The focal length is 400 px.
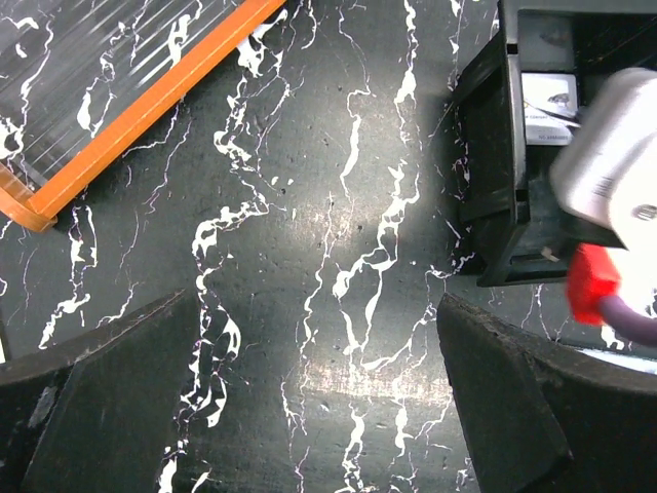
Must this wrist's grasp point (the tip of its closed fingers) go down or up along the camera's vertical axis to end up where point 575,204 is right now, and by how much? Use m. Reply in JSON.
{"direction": "up", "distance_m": 0.032}

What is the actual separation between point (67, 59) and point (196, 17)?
99 mm

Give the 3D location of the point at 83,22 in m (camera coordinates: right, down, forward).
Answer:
(-0.176, -0.168, 0.294)

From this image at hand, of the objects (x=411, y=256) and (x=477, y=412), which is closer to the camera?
(x=477, y=412)

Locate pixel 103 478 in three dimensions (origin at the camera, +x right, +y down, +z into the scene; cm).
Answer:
(-4.7, 5.0, 8.6)

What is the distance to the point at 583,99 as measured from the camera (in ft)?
1.063

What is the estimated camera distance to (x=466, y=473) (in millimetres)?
303

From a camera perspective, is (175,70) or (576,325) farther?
(576,325)

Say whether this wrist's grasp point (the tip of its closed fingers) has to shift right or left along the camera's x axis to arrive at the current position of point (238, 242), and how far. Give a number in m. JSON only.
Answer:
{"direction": "left", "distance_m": 0.059}

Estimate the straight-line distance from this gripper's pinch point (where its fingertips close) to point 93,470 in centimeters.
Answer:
8.5

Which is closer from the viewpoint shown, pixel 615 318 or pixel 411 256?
pixel 615 318

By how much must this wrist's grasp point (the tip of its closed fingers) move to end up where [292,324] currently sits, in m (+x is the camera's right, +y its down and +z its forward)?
(-0.020, 0.036, 0.149)

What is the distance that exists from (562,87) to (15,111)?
41.8 cm

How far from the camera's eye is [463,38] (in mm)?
322

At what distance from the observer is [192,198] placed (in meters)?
0.296

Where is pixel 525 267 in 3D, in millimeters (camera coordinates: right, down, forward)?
(144, 13, 282)

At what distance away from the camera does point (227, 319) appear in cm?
29.4

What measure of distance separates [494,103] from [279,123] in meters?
0.152

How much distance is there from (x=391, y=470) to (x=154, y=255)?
23.7 centimetres

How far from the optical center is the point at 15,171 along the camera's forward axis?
0.285m

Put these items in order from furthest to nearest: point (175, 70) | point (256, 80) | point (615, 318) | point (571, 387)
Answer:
point (256, 80)
point (175, 70)
point (615, 318)
point (571, 387)

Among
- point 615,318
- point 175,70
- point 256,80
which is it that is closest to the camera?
point 615,318

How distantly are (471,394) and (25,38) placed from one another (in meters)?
0.369

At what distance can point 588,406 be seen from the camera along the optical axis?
0.211 feet

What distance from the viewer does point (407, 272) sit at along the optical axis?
1.009 feet

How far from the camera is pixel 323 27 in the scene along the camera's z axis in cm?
31.2

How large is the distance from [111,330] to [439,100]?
0.971 ft
